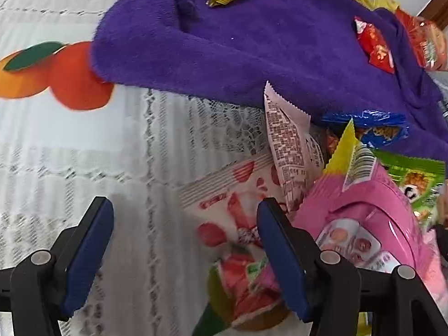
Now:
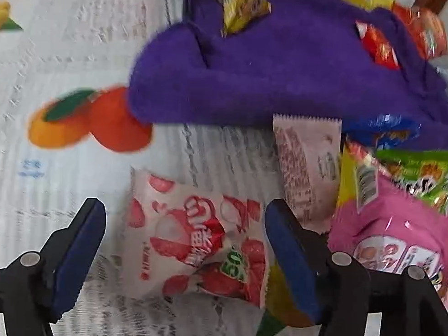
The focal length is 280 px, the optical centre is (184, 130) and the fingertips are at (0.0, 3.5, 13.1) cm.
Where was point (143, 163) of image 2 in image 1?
[96, 124]
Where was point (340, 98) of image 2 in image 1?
[327, 89]
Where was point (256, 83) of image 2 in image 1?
[234, 54]
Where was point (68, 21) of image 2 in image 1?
out of view
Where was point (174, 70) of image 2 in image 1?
[145, 30]
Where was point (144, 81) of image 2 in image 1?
[111, 37]
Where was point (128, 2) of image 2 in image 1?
out of view
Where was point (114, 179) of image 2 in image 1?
[63, 136]
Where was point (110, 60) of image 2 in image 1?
[85, 16]
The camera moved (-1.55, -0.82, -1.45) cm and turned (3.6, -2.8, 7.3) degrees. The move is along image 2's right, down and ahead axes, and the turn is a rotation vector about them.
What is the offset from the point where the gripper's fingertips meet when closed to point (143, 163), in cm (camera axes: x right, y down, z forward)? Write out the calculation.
In image 1: (96, 124)
Lens distortion: too large to triangulate
Estimated depth ≈ 15.9 cm
Right of the camera = (x − centre x) × depth ÷ focal length = (143 − 184) × 15.9 ÷ 280 = -2.3 cm
Down from the camera = (y − centre y) × depth ÷ focal length = (163 − 130) × 15.9 ÷ 280 = 1.9 cm
From the fingertips = (right, down, depth) − fingertips = (-2.3, 1.9, 15.9) − (0.0, 3.5, 13.1) = (-2.3, -1.6, 2.8) cm
Is that point where the fingertips would close? no
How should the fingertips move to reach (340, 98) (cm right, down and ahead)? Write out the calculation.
In image 1: (327, 89)
Lens distortion: too large to triangulate
Estimated depth ≈ 17.3 cm
Right of the camera ≈ 10.9 cm
Down from the camera ≈ -2.2 cm
From the fingertips = (right, down, depth) − fingertips = (10.9, -2.2, 17.3) − (0.0, 3.5, 13.1) = (10.9, -5.7, 4.2) cm
Is that point where the fingertips would close? no
